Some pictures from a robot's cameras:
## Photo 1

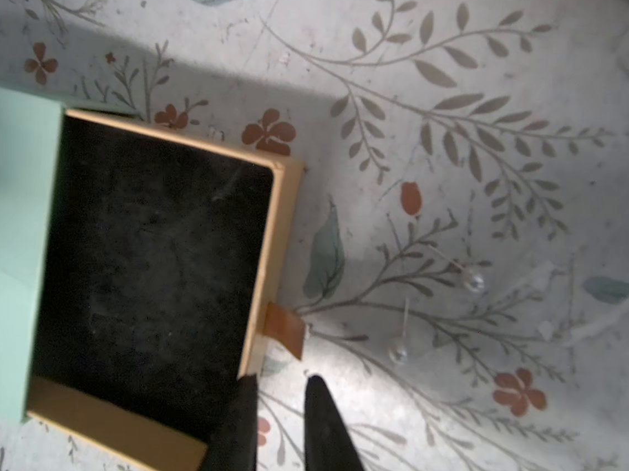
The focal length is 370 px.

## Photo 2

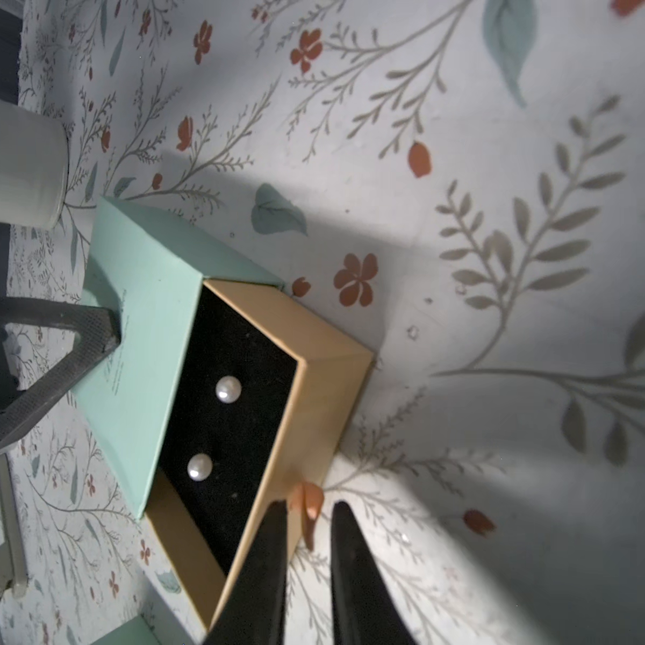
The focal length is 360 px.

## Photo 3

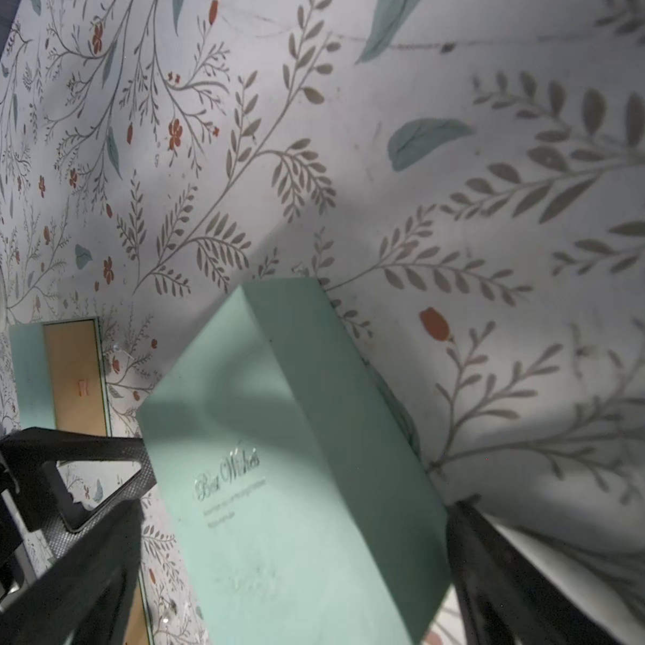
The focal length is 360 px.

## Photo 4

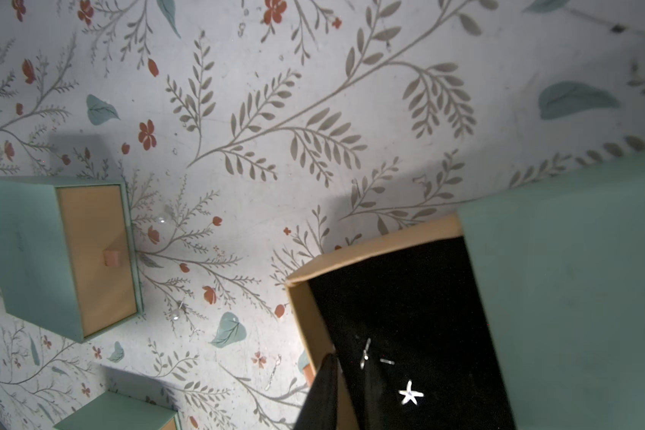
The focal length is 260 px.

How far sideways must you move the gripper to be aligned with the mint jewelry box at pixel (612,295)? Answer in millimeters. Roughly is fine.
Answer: right: 65
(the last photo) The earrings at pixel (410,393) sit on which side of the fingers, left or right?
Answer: right
